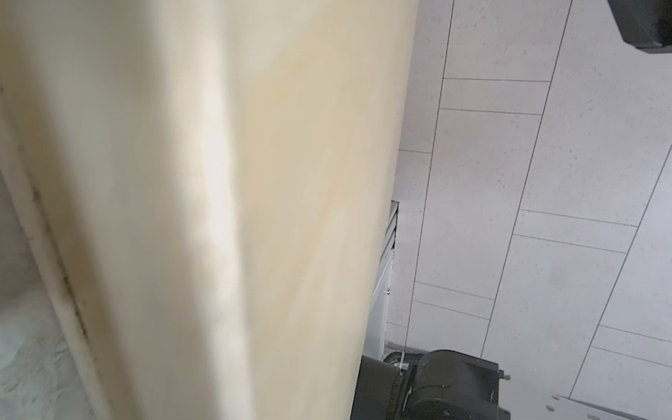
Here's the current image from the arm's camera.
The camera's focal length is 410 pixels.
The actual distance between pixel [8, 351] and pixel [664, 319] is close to 73.0 centimeters.
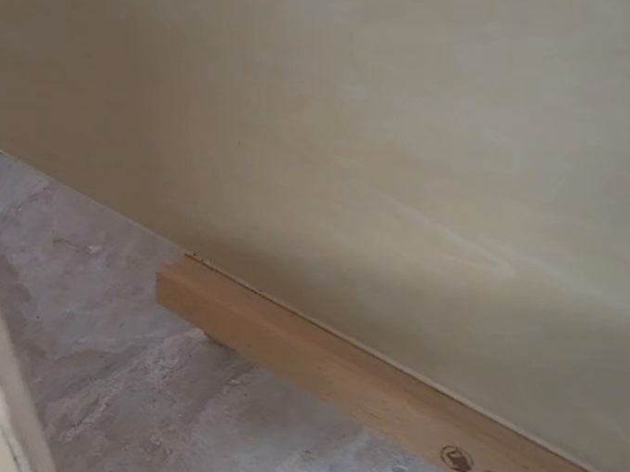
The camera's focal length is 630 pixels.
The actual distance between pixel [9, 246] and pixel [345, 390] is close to 23.8 centimeters.
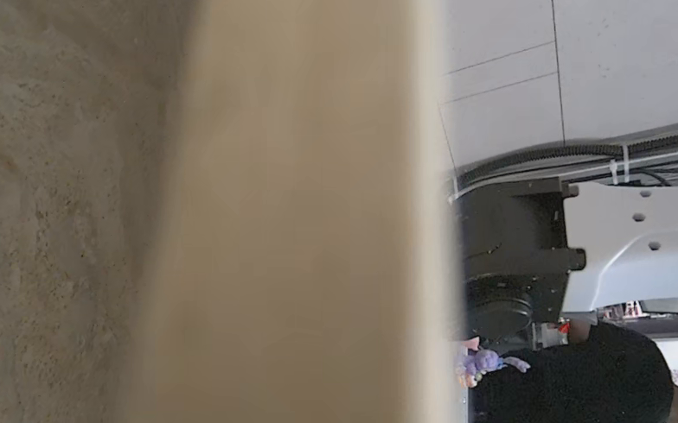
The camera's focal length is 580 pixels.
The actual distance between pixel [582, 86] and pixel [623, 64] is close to 3.8 centimeters.
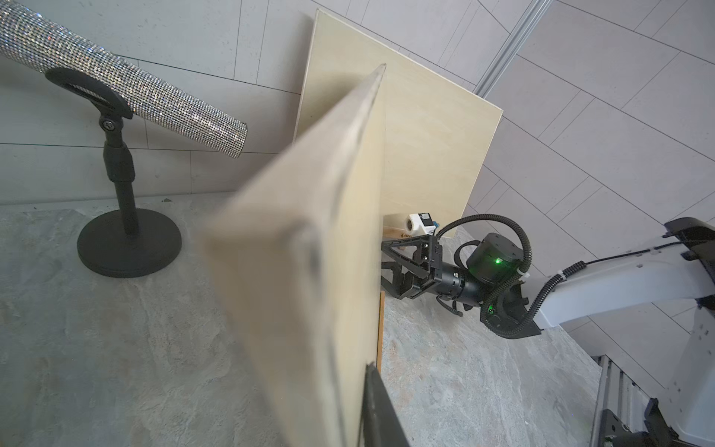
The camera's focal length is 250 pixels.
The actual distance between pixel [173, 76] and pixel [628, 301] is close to 68.0 centimeters.
